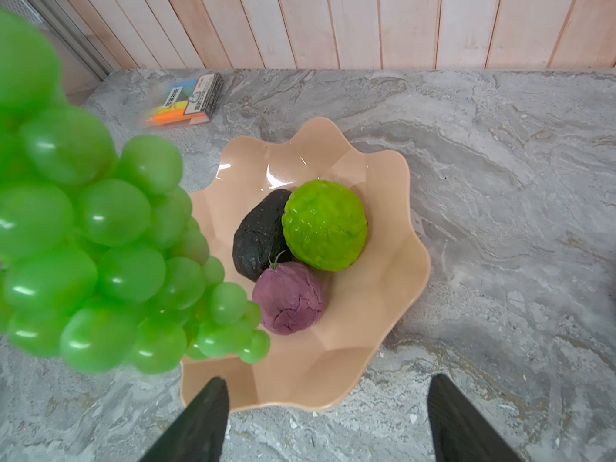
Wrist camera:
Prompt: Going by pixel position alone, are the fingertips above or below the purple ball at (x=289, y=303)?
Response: below

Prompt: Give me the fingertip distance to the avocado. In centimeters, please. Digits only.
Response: 19.0

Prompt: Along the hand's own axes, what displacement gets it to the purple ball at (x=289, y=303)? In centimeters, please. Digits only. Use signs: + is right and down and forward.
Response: -3.2, 6.4, 11.6

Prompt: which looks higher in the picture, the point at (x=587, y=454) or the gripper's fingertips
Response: the gripper's fingertips

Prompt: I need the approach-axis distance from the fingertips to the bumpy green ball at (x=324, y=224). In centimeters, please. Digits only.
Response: 14.7

